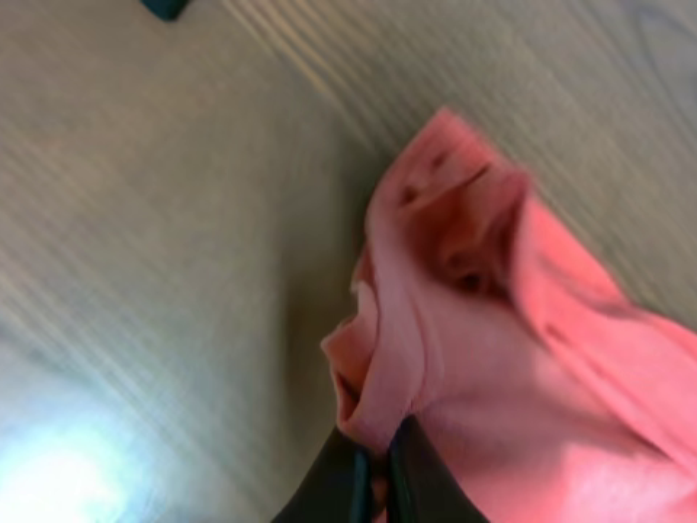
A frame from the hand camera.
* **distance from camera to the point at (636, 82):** 13.4 inches
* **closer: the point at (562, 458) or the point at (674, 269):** The point at (562, 458)
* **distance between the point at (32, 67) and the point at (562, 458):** 13.3 inches
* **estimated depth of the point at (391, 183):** 10.4 inches
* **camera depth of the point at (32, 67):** 9.0 inches
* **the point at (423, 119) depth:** 11.2 inches
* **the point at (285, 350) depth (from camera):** 9.5 inches
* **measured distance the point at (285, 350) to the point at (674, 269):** 11.1 inches
